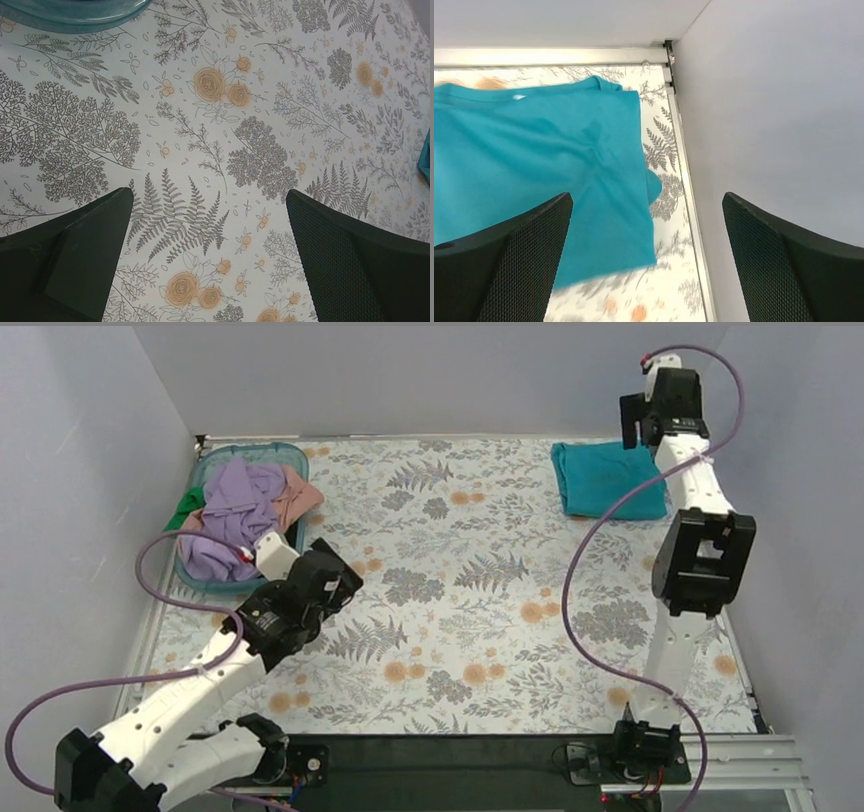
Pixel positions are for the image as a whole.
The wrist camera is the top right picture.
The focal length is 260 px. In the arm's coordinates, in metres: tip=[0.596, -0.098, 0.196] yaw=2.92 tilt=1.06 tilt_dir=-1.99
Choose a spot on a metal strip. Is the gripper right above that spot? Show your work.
Metal strip: at (688, 194)
Spot straight below the gripper: (603, 201)
Gap right in the image ≈ 0.116 m
Gap up in the image ≈ 0.011 m
Image right, in the arm's axes = (cos(yaw), sin(yaw)) = (cos(2.92), sin(2.92)) = (-0.976, 0.220)
Image up, in the arm's axes = (-sin(yaw), cos(yaw)) = (-0.220, -0.976)
Move = gap right · image right + gap up · image up = 0.116 · (-0.976, 0.220) + 0.011 · (-0.220, -0.976) = (-0.116, 0.015) m
Target = tip + move = (0.596, -0.098) + (-0.116, 0.015) = (0.480, -0.083) m
Length of the move = √((-0.116)² + 0.015²) = 0.117 m
Lined up (within 0.02 m)? 0.117 ≥ 0.02, so no
